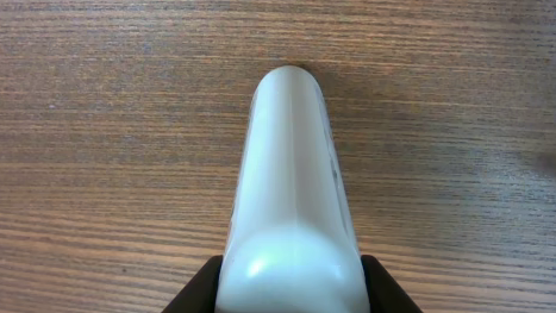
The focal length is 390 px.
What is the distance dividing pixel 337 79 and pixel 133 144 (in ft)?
0.303

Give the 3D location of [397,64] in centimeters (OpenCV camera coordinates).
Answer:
(4.4, -3.4, 14.0)

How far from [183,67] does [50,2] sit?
2.09 inches

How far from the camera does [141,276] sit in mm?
217

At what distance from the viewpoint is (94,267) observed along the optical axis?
0.217m

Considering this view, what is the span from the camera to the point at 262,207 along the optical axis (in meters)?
0.078

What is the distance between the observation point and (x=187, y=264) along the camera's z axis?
0.684 ft

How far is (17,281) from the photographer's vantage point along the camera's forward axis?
0.230m

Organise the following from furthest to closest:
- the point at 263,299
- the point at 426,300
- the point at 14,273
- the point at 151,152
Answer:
the point at 14,273
the point at 426,300
the point at 151,152
the point at 263,299

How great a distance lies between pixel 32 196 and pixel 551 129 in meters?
0.235

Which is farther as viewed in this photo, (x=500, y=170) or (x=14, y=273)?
(x=14, y=273)

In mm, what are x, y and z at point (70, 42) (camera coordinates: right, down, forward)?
(-80, -44, 151)

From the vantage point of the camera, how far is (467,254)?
0.184m

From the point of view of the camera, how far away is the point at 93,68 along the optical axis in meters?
0.156

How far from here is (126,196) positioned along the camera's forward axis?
18.8cm

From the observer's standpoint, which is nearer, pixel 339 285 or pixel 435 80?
pixel 339 285

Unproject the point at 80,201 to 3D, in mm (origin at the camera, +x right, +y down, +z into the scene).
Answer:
(-95, 22, 192)

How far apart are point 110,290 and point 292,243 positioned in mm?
194

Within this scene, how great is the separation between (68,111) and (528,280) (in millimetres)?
230

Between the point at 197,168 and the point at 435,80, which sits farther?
the point at 197,168

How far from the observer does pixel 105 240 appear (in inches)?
8.08

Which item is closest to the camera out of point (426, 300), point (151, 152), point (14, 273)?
point (151, 152)

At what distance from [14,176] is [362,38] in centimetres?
17.2
